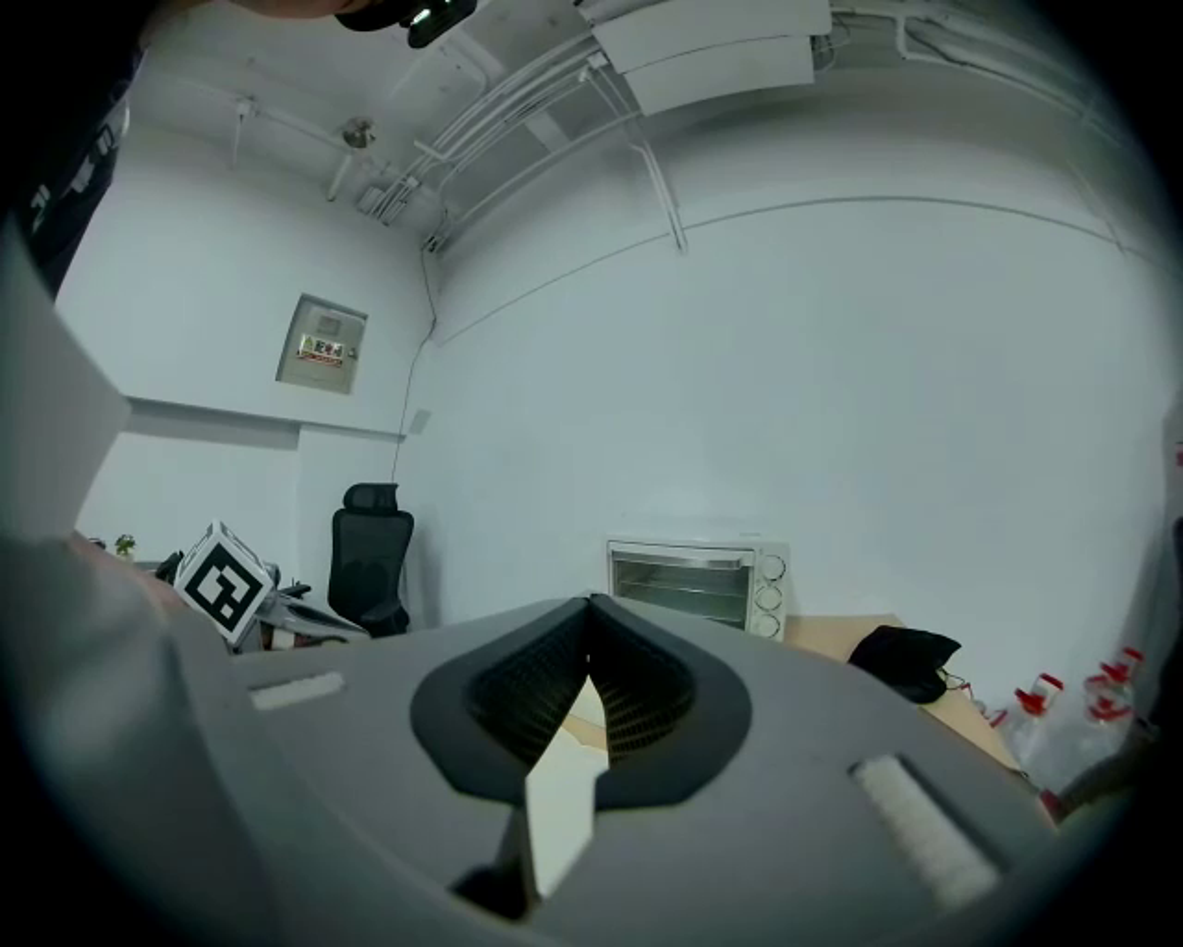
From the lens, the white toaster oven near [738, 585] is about 51.8 cm away.
